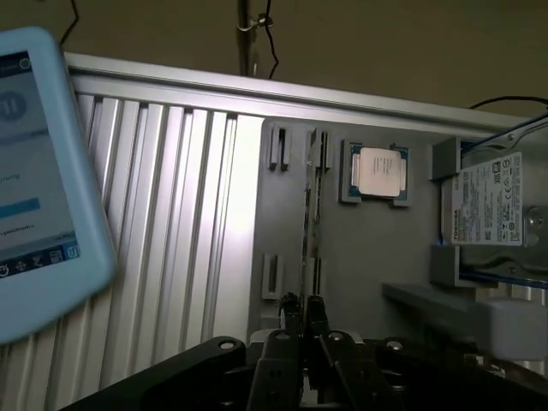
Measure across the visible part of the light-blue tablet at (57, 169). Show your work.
True size ≈ 20.8 cm
Edge pixels: (57, 44), (57, 317)
Apparent size = 317 − 44 = 273 px
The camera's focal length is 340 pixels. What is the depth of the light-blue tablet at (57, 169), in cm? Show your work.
Distance from the camera = focal length × true size ÷ apparent size = 340 × 20.8 ÷ 273 = 25.9 cm
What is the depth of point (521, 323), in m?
0.16
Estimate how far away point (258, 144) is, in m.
0.31
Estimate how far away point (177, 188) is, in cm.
29.9
